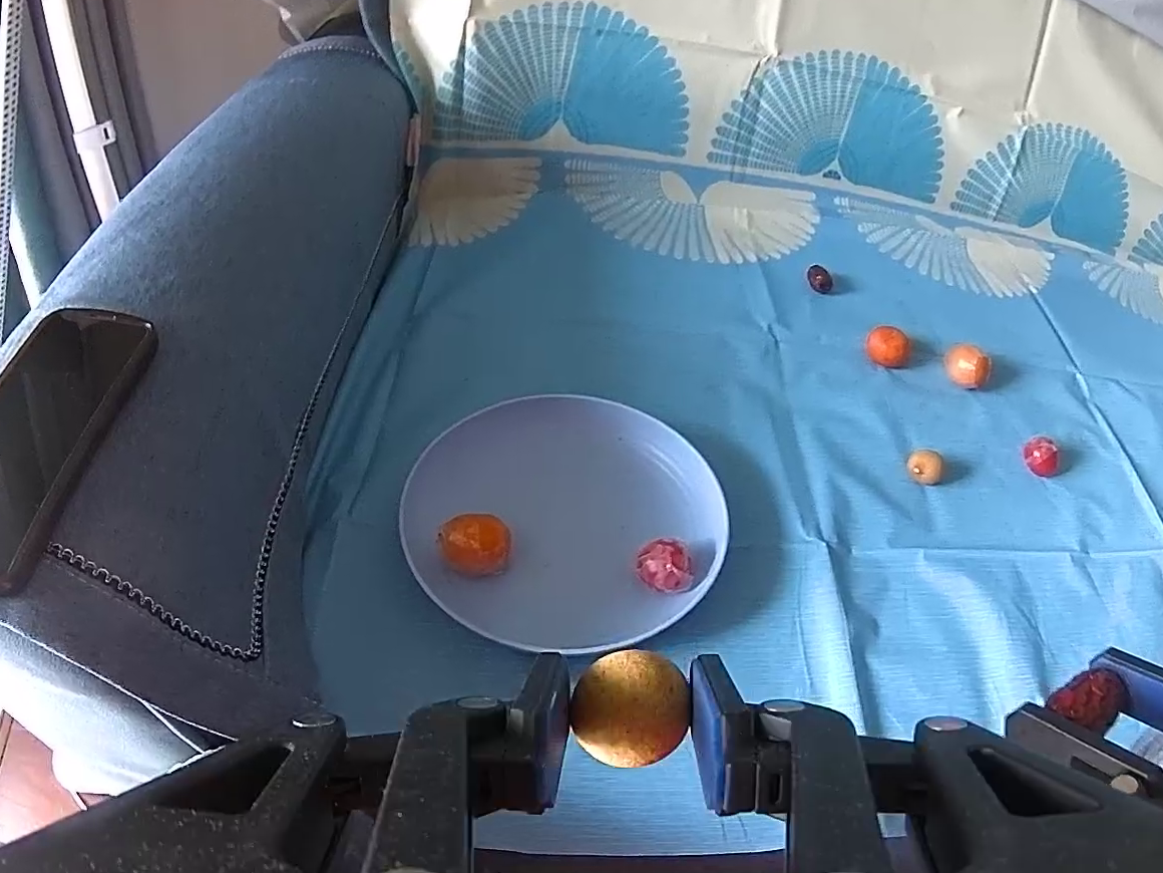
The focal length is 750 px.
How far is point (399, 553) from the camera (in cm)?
43.1
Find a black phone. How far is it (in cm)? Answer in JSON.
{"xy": [61, 374], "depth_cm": 28.1}
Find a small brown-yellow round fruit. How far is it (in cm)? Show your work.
Pixel: (630, 700)
Endpoints: (630, 650), (630, 767)
Size in pixels = 767 - 650 = 117 px
Real size ≈ 2.2 cm
Depth = focal length * real size / size in pixels = 750 * 2.2 / 117 = 14.1 cm
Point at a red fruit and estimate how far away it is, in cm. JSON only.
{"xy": [1092, 700], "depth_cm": 17.7}
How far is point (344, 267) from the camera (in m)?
0.520
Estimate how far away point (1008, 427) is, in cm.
57.2
